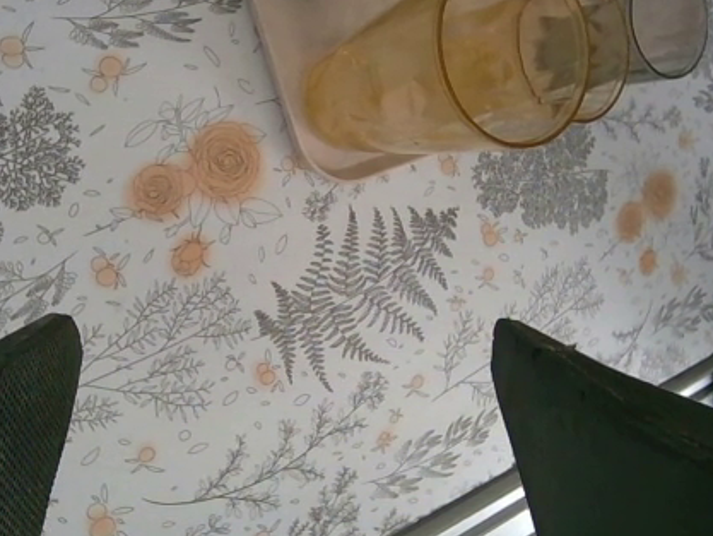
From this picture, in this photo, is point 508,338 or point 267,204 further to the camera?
point 267,204

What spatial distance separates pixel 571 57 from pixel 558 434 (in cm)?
23.1

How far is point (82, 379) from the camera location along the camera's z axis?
1.082ft

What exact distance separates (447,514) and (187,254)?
0.830 feet

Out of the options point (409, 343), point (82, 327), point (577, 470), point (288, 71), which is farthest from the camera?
point (409, 343)

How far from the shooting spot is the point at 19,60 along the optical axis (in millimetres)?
304

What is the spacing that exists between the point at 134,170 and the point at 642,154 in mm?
397

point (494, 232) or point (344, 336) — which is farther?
point (494, 232)

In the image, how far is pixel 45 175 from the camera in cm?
31.4

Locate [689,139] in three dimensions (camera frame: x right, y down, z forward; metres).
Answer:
(0.270, -0.105, 0.575)

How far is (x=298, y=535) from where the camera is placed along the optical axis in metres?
0.402

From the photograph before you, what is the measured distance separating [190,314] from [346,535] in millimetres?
174

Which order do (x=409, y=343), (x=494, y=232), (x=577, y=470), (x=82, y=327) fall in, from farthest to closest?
(x=494, y=232) > (x=409, y=343) > (x=82, y=327) > (x=577, y=470)

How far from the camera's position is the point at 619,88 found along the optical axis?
1.259ft

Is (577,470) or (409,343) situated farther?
(409,343)

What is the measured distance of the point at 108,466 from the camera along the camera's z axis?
13.37 inches

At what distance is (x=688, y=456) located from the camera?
0.081 meters

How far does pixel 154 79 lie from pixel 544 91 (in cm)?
19.4

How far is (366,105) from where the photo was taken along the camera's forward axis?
319 millimetres

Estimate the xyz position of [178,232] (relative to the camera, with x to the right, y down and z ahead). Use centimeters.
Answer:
(-9.6, -1.9, 35.2)

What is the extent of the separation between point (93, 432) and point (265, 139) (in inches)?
7.22

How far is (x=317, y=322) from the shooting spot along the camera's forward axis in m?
0.400

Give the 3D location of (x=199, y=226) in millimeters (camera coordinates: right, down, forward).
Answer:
(-86, -22, 357)
